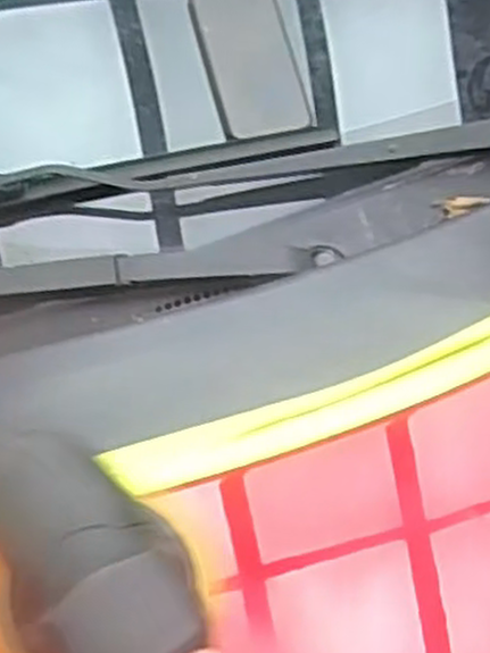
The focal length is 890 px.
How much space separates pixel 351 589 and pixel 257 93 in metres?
0.960

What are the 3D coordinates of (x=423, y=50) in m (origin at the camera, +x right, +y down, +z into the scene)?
(0.391, -0.603, 2.024)

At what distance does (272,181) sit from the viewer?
0.790 metres

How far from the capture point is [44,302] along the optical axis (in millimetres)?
742

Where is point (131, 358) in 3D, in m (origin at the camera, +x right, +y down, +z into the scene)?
(-0.085, 0.024, 0.666)

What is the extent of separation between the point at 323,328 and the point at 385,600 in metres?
0.916

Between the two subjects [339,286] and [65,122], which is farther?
[65,122]

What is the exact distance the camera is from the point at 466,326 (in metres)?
0.663

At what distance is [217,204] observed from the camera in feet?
2.545

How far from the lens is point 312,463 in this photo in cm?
158.3

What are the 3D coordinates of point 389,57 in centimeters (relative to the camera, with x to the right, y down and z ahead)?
(32.4, -60.1, 206.8)

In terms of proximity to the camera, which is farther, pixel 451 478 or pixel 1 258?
pixel 451 478

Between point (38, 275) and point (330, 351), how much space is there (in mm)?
240

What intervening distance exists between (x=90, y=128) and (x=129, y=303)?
5.362ft

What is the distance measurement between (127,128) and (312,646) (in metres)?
1.368

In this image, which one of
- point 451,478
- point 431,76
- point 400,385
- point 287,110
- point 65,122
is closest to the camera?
point 400,385

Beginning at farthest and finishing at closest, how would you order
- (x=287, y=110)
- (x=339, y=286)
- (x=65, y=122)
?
(x=65, y=122) → (x=287, y=110) → (x=339, y=286)

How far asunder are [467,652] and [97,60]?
1642 millimetres

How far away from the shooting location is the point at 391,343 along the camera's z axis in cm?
66.3

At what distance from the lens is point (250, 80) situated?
2.696 ft

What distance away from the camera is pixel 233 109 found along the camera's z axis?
32.25 inches

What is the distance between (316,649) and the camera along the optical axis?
150.8cm

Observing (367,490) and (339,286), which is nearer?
(339,286)
